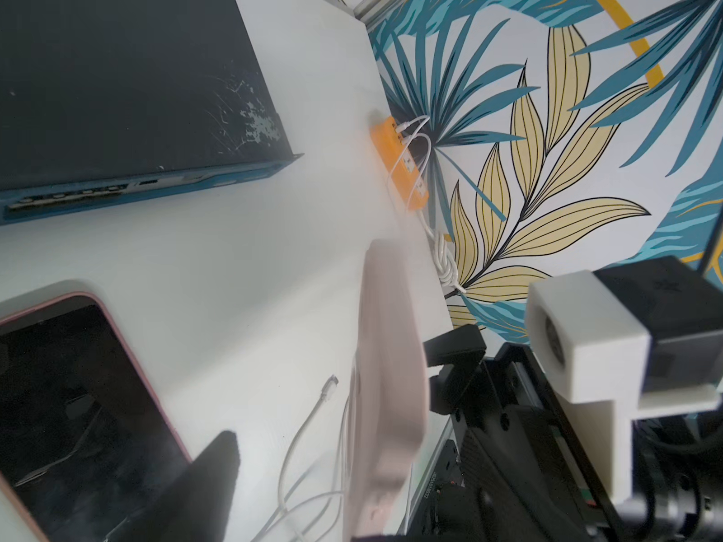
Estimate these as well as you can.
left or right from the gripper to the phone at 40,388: Left.
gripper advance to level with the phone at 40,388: 6.1 centimetres.
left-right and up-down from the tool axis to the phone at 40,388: 17.3 centimetres to the left, then 4.4 centimetres down.
